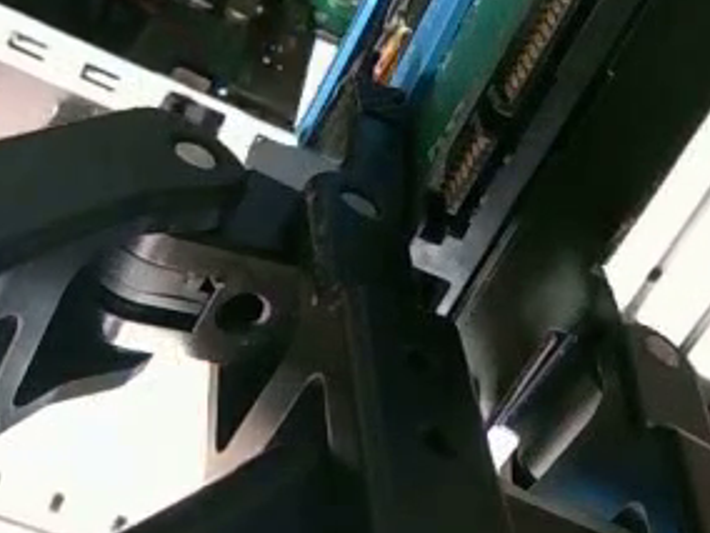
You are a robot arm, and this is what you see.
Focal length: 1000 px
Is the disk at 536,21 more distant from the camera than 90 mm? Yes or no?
Yes.
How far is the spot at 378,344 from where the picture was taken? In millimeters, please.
91 mm, roughly.
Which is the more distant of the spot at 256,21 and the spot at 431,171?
The spot at 256,21 is deeper.
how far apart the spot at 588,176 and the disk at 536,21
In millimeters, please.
It comes to 20 mm.
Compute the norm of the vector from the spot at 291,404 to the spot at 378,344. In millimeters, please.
Looks like 13 mm.
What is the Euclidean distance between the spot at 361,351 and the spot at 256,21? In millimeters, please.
Estimated: 340 mm.
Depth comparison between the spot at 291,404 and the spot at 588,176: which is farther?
The spot at 588,176 is farther.
